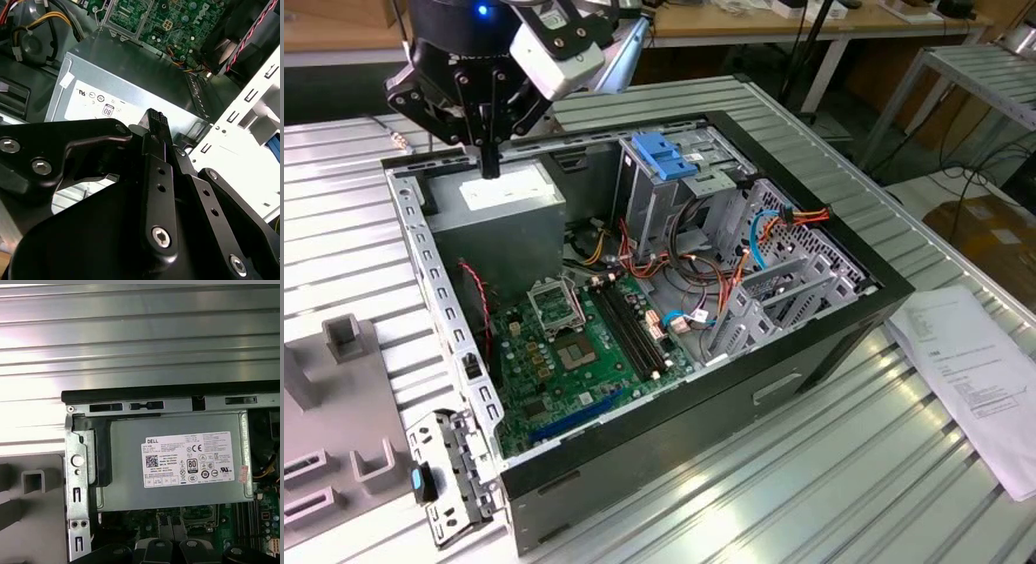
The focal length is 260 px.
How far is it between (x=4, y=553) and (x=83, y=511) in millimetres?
242

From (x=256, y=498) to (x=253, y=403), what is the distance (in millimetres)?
182

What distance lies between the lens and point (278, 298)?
38.2 centimetres

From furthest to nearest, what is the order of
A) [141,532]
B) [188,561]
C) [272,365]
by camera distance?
[272,365], [141,532], [188,561]

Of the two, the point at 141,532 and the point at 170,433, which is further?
the point at 141,532

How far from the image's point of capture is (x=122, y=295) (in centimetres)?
38.9

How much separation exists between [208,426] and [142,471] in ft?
0.224

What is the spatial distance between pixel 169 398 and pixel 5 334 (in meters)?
0.310

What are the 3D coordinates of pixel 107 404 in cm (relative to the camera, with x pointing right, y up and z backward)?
(-2.6, 1.6, -20.9)

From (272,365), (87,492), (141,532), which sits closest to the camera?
(87,492)

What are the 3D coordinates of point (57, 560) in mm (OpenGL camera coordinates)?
(-115, -191, -355)

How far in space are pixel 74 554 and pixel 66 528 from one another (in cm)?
18.0

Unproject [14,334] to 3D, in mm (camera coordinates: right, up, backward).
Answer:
(-187, 134, -390)

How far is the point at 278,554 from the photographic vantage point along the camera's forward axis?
1.107 feet

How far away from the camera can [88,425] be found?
207 millimetres

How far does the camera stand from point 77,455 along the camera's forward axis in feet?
0.667

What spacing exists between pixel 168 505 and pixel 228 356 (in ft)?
0.857

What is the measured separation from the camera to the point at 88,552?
7.67 inches

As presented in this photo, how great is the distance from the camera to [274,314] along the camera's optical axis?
1.248 ft

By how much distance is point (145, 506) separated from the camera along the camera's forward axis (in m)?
0.212

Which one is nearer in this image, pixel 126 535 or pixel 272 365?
pixel 126 535

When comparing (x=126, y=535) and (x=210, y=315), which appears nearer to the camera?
(x=126, y=535)

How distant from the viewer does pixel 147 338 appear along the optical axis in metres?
0.383
